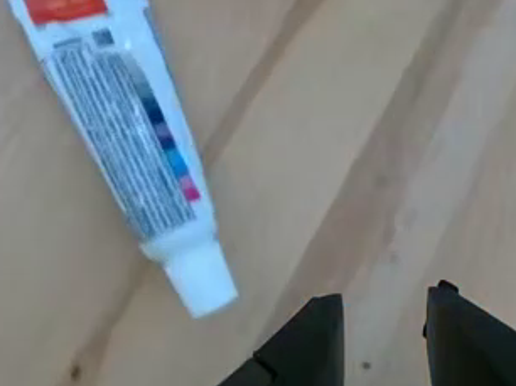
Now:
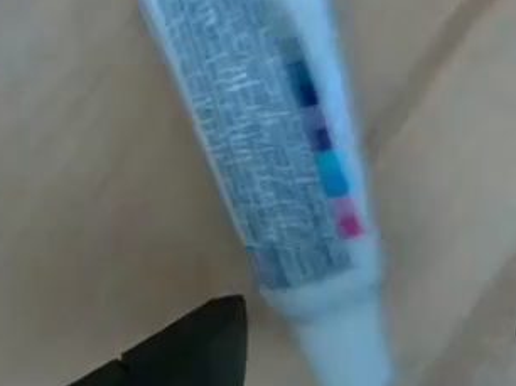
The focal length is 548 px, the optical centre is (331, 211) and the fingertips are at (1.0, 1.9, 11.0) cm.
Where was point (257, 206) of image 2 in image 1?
[130, 185]
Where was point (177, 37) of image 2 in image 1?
[70, 89]
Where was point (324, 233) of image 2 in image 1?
[176, 198]
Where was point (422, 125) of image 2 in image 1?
[245, 140]
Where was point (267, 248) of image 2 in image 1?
[139, 211]
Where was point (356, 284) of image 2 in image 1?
[200, 230]
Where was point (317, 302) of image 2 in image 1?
[175, 243]
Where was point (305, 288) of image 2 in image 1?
[166, 234]
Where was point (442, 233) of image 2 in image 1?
[271, 207]
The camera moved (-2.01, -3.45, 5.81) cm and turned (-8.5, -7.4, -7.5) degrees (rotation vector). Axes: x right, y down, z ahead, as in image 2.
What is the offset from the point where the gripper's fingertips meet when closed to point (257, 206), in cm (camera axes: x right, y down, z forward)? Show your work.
Match in image 1: (130, 185)
Lens distortion: small
Corrected for the turn = (130, 185) rotated by (8.5, 7.4, 7.5) degrees = (214, 84)
Disparity in y = 84 - 206 = -122 px
Pixels from centre = 84 - 211 = -127 px
Depth = (focal length · move down - pixels from centre · move ahead) / disparity = (548 · (-3.45) - (-127) · 5.81) / (-122) = (-1890.6 - (-737.87)) / (-122) = -1152.73 / (-122) = 9.4 cm
Right of the camera = (x - centre x) · depth / focal length = (257 - 331) · 9.4 / 548 = -1.3 cm
Down from the camera = (y - centre y) · depth / focal length = (206 - 211) · 9.4 / 548 = -0.1 cm
From the fingertips = (right, down, depth) - fingertips = (-1.3, -0.1, 9.4) - (1.0, 1.9, 11.0) = (-2.3, -2.0, -1.6) cm
Would closing now pinch that exact spot? no
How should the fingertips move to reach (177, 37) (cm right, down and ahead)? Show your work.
Match in image 1: (70, 89)
Lens distortion: small
Corrected for the turn = (70, 89) rotated by (8.5, 7.4, 7.5) degrees = (165, -20)
Disparity in y = -20 - 37 = -57 px
Pixels from centre = -20 - 211 = -231 px
Depth = (focal length · move down - pixels from centre · move ahead) / disparity = (548 · (-3.45) - (-231) · 5.81) / (-57) = (-1890.6 - (-1342.11)) / (-57) = -548.49 / (-57) = 9.6 cm
Right of the camera = (x - centre x) · depth / focal length = (177 - 331) · 9.6 / 548 = -2.7 cm
Down from the camera = (y - centre y) · depth / focal length = (37 - 211) · 9.6 / 548 = -3.0 cm
From the fingertips = (right, down, depth) - fingertips = (-2.7, -3.0, 9.6) - (1.0, 1.9, 11.0) = (-3.7, -4.9, -1.4) cm
Would closing now pinch that exact spot? no
